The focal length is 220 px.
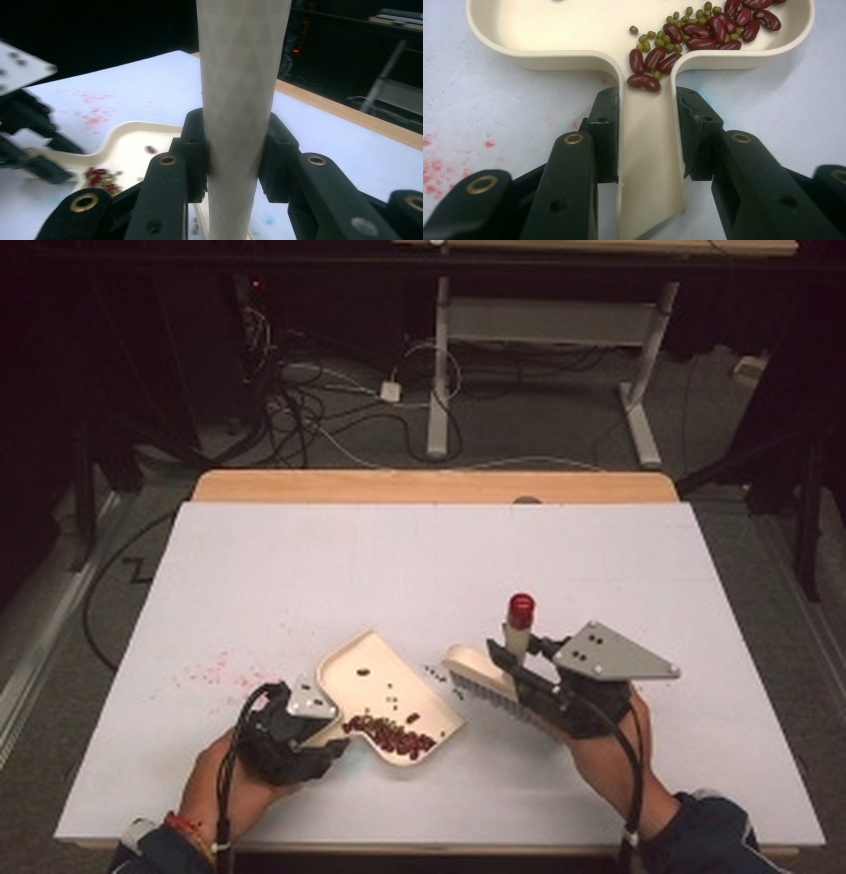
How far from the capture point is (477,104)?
0.386ft

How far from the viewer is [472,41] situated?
0.126 meters

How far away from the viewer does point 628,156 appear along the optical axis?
3.77 inches

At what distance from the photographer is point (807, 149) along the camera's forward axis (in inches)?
4.51

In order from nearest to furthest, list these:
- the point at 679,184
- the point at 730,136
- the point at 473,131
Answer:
the point at 730,136
the point at 679,184
the point at 473,131

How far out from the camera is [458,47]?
12.5cm

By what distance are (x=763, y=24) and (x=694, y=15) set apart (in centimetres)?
3.7

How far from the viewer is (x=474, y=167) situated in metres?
0.110

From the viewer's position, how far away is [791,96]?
0.121m

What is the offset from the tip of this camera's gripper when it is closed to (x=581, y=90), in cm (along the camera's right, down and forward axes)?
(-3.4, -1.2, 1.2)

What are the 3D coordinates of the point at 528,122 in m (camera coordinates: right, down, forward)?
(-0.057, 0.001, 0.116)

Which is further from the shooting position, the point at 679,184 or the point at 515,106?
the point at 515,106

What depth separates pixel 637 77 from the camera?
0.102 metres

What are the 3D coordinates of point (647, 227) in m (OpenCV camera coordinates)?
(0.005, 0.044, 0.088)

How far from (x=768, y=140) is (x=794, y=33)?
0.055 metres

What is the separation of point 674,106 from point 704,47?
0.124 ft

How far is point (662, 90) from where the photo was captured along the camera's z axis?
104 mm

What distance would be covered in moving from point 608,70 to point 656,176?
0.053 metres

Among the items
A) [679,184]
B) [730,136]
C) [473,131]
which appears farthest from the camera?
[473,131]

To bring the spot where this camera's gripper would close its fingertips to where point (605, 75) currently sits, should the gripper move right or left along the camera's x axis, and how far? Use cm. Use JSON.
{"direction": "left", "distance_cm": 2.0}

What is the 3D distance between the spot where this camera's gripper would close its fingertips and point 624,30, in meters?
0.046

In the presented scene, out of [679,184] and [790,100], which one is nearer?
[679,184]

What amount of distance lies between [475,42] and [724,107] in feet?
0.486

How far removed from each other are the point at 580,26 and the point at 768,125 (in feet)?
0.379

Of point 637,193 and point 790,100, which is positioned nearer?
point 637,193

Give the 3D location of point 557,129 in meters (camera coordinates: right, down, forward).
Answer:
(-0.041, 0.005, 0.115)

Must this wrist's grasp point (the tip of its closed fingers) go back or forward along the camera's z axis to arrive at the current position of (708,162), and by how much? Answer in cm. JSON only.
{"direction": "back", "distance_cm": 3.4}
